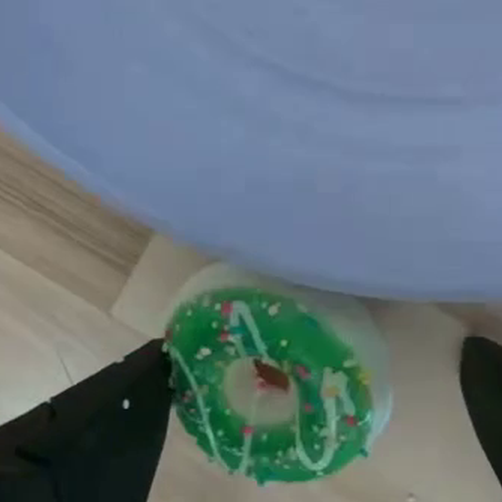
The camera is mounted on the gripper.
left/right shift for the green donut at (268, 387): Left: 11 millimeters
